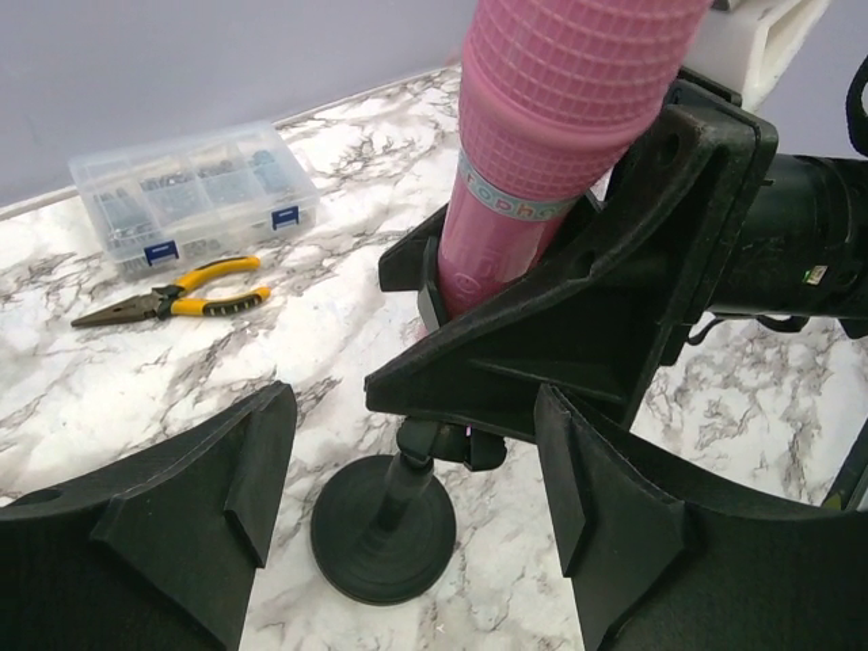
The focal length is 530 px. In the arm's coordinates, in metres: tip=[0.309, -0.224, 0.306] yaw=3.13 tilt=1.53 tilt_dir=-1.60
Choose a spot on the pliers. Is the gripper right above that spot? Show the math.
Pliers: pixel (167, 301)
Going straight down, the gripper lands at: (352, 598)
Error right in the image: about -0.185 m
Error up in the image: about 0.229 m
Image right, in the arm's axes = (cos(yaw), sin(yaw)) = (cos(3.13), sin(3.13)) = (-1.000, 0.012)
Image up, in the arm's axes = (-sin(yaw), cos(yaw)) = (-0.012, -1.000)
Move = error right * image right + error up * image up = -0.185 * (-1.000, 0.012) + 0.229 * (-0.012, -1.000) = (0.182, -0.231) m
Goal = tip + move = (0.309, -0.224) + (0.182, -0.231) = (0.491, -0.455) m
Length of the move = sqrt(0.182^2 + (-0.231)^2) = 0.294 m
Lined up (within 0.02 m)? 0.294 >= 0.02, so no
